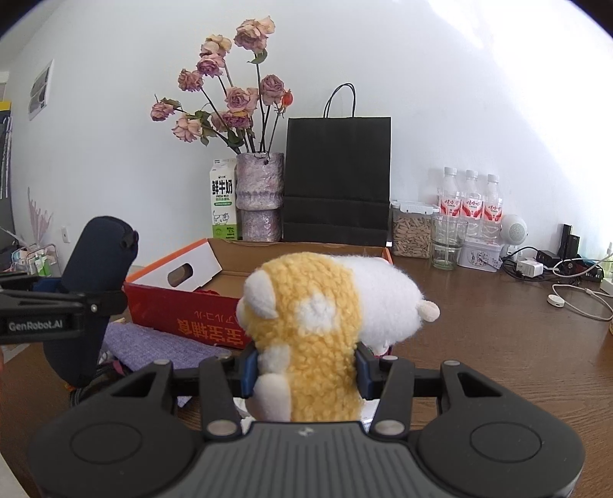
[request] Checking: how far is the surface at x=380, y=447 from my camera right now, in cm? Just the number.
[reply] 4.9
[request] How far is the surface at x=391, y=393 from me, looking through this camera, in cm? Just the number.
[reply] 7.0
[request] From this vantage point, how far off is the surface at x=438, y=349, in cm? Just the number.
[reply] 30.8
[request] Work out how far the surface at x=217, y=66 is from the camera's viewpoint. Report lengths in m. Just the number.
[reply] 0.468
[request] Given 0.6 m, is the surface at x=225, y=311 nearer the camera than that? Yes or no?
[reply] yes
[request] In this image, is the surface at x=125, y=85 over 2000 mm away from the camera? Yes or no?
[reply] no
